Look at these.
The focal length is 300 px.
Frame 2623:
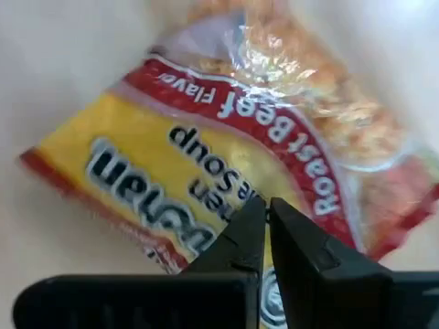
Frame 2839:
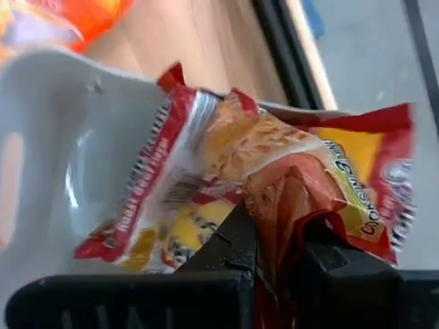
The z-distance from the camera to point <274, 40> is 22.9cm.
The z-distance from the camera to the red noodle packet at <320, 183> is 7.9cm.
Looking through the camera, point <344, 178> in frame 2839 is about 8.3cm away.
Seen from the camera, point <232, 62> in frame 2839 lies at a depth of 23.6cm.
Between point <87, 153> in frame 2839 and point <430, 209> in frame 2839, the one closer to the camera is point <87, 153> in frame 2839.
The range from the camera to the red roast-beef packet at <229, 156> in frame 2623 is 11.6cm.
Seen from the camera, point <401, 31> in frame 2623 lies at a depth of 14.5cm.
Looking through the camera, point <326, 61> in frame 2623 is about 12.9cm away.
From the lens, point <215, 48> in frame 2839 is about 23.2cm away.
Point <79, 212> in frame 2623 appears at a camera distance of 13.8cm.
